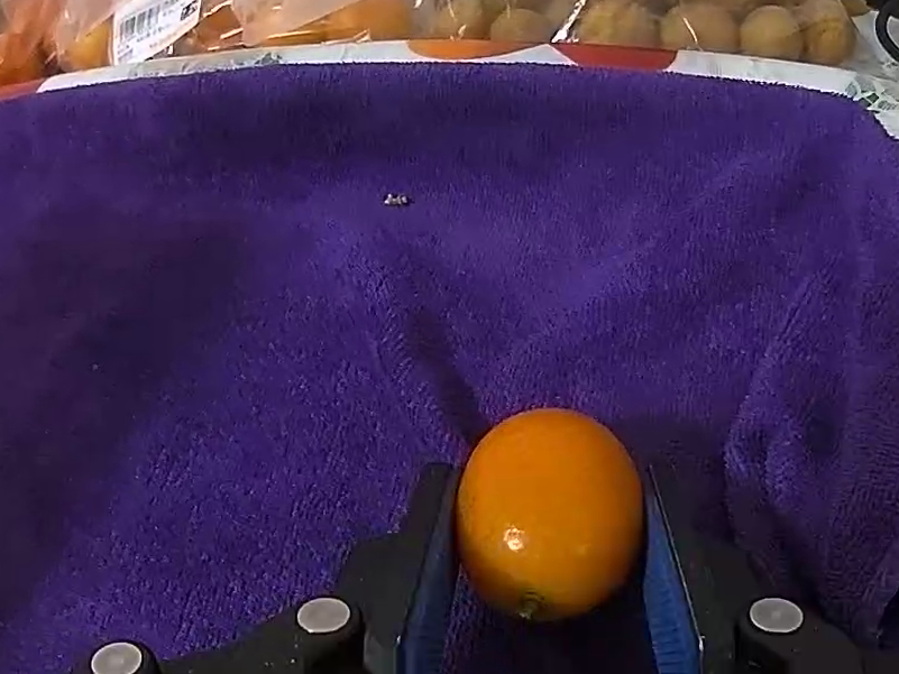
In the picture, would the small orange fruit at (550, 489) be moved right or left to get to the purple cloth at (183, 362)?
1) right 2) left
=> 2
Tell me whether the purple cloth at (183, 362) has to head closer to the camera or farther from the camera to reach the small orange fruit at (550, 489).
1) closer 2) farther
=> 1
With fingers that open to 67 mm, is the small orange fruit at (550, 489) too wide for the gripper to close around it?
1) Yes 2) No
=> 2
